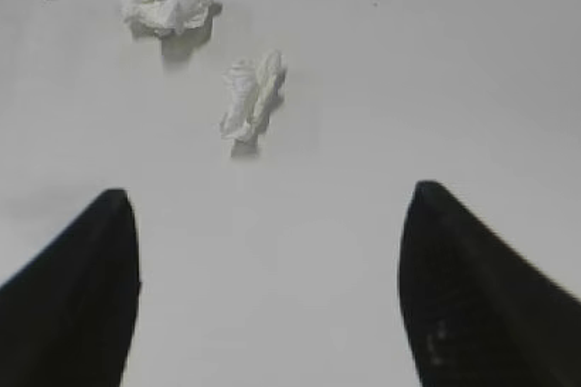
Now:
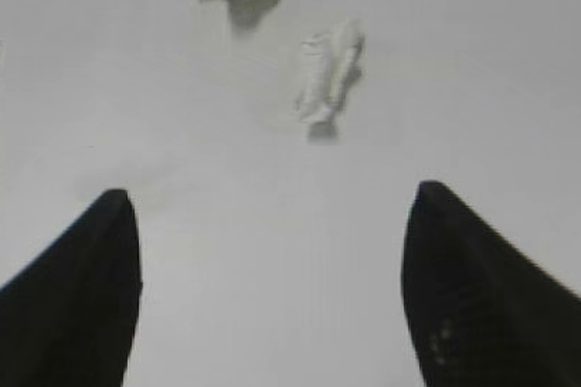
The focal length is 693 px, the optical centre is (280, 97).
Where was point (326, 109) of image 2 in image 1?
[249, 126]
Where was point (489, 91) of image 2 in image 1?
[402, 112]
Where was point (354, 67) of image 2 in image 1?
[277, 93]
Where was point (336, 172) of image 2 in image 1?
[259, 185]
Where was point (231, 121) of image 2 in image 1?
[160, 141]
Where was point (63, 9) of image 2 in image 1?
[1, 46]
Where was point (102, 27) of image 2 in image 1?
[39, 61]
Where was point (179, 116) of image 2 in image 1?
[109, 138]
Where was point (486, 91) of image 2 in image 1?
[399, 112]
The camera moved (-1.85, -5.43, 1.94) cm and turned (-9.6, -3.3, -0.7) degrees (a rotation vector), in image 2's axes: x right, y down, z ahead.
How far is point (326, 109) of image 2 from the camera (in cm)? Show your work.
In image 1: (249, 126)
Lens distortion: small
With the camera's turn undone = (249, 126) rotated by (9.6, 3.3, 0.7) degrees = (289, 9)
Parallax in y = 9 - 109 = -100 px
Pixels from centre = 9 - 97 = -88 px
Depth = (focal length × move down - pixels from centre × move ahead) / parallax = (693 × (-5.43) - (-88) × 1.94) / (-100) = (-3762.99 - (-170.72)) / (-100) = -3592.27 / (-100) = 35.9 cm
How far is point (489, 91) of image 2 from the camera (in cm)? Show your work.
In image 1: (402, 112)
Lens distortion: small
With the camera's turn undone = (402, 112) rotated by (9.6, 3.3, 0.7) degrees = (446, -4)
Parallax in y = -4 - 91 = -95 px
Pixels from centre = -4 - 97 = -101 px
Depth = (focal length × move down - pixels from centre × move ahead) / parallax = (693 × (-5.43) - (-101) × 1.94) / (-95) = (-3762.99 - (-195.94)) / (-95) = -3567.05 / (-95) = 37.5 cm
